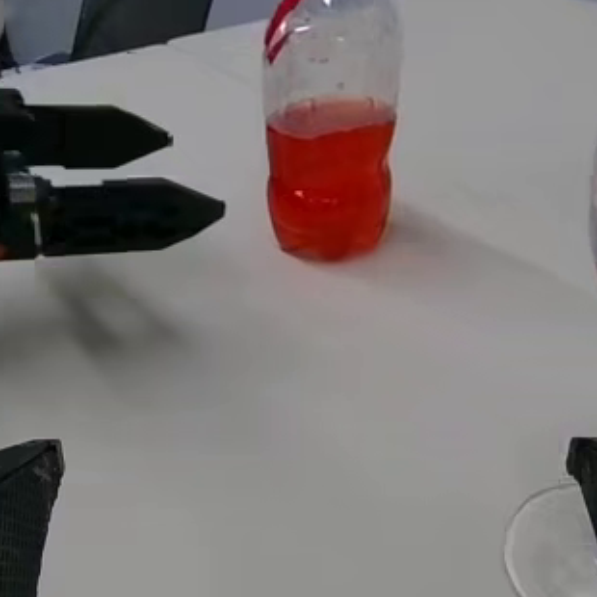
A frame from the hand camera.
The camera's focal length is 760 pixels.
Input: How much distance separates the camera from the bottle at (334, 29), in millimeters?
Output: 311 millimeters
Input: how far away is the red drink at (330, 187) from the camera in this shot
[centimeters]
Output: 34.8 centimeters
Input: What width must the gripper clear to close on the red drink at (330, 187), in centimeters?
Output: 5.6 centimeters
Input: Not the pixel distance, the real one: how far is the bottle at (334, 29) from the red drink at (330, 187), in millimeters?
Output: 67 millimeters
